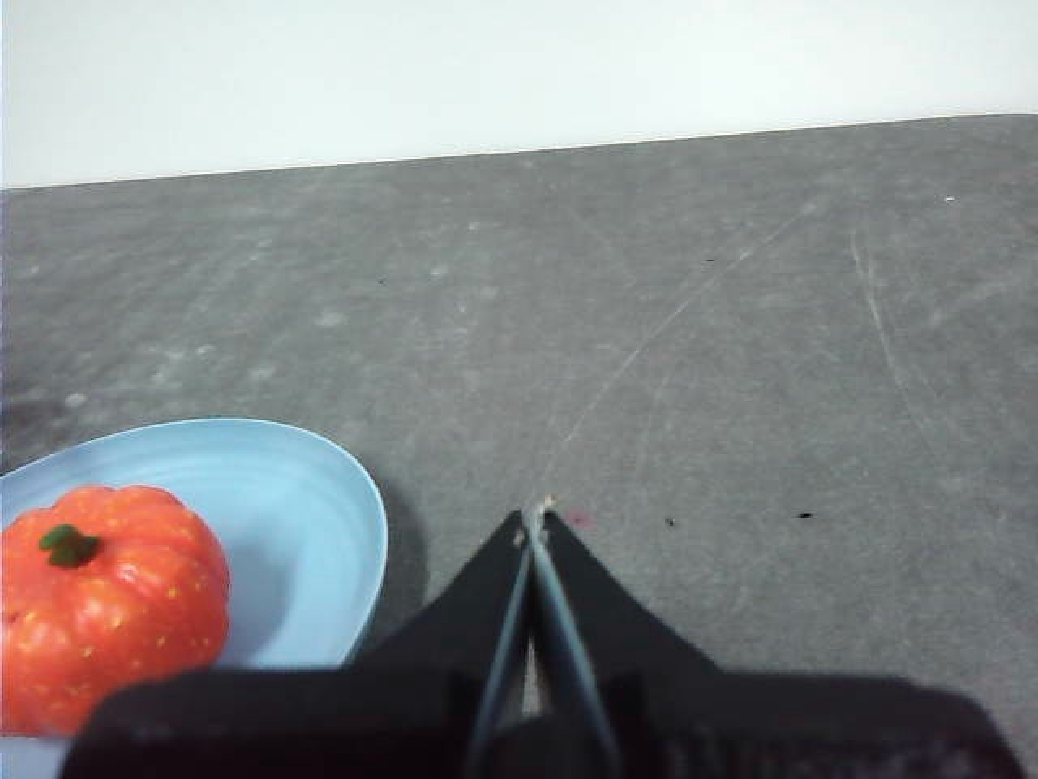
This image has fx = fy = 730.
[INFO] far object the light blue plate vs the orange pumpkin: the light blue plate
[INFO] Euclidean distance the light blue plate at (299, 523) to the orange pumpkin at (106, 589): 9.6cm
